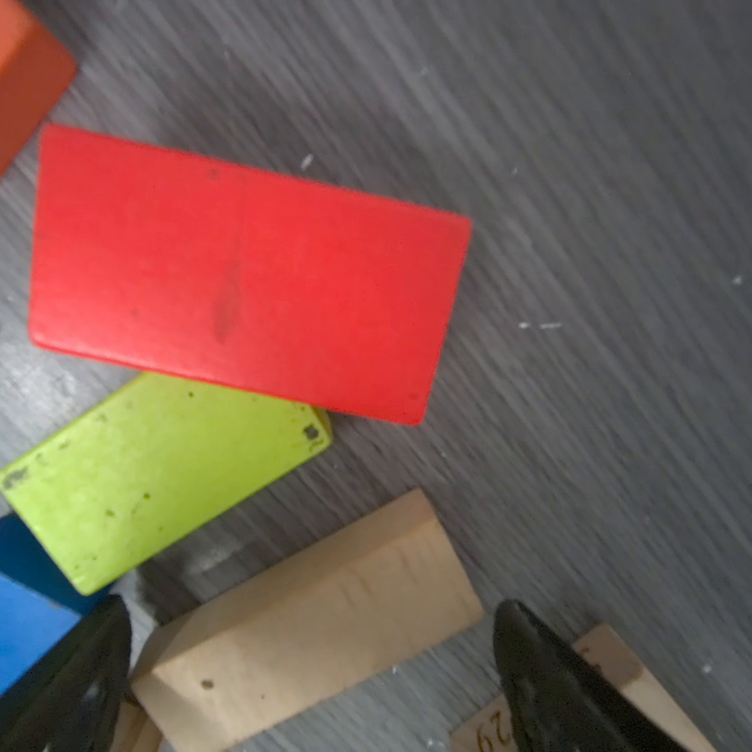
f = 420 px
If the photo were flipped upside down, which of the red block seen at (232, 275) or the lime green block seen at (177, 447) would end up nearer the bottom edge?
The red block.
Nudging the lime green block seen at (177, 447) so it sits further from the image's vertical centre line means moving it which way, left or right?
Left.
